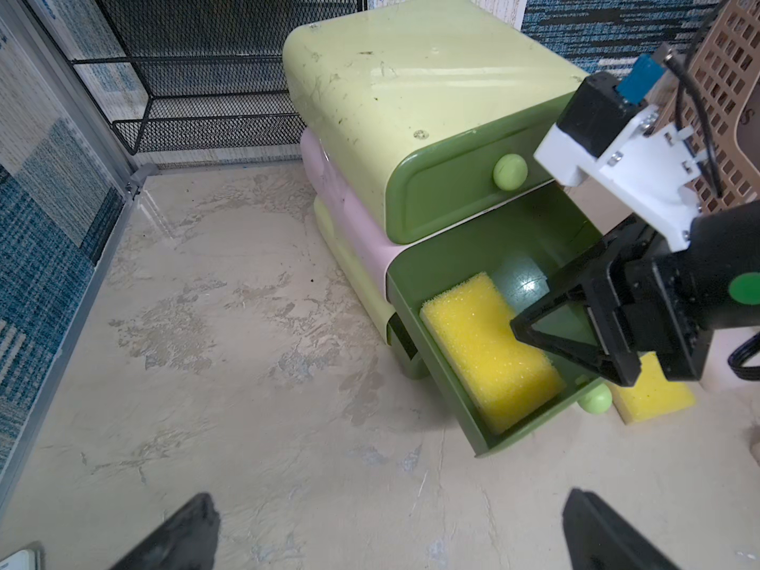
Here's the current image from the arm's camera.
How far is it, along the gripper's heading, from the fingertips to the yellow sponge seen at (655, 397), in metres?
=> about 0.208 metres
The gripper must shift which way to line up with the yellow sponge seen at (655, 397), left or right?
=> right
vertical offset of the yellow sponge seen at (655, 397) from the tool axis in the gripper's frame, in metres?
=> 0.137 metres down
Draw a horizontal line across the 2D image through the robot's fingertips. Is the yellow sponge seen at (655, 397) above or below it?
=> above
